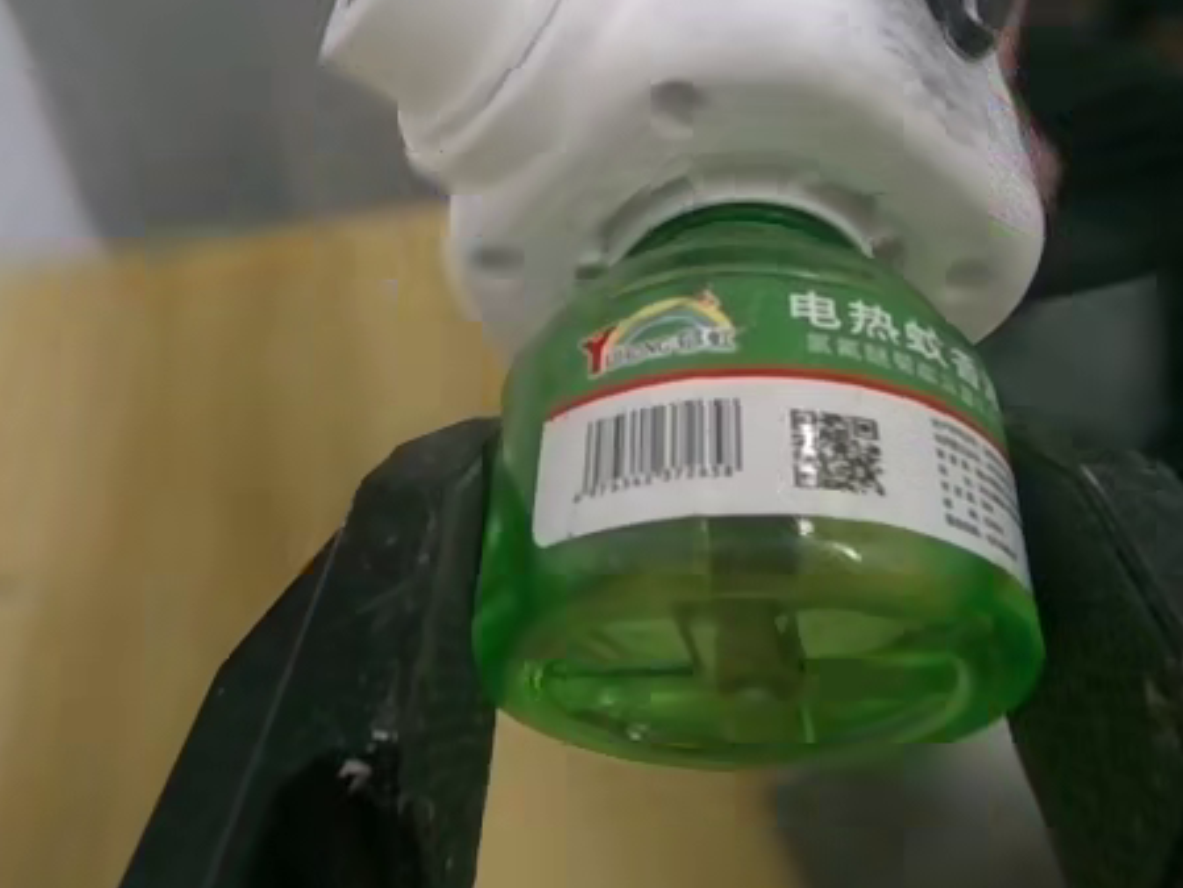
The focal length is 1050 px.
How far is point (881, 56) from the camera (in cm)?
8.5
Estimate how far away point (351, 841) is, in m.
0.06
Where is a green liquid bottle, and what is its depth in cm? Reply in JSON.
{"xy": [754, 523], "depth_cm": 6.2}
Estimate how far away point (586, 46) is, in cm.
8.5
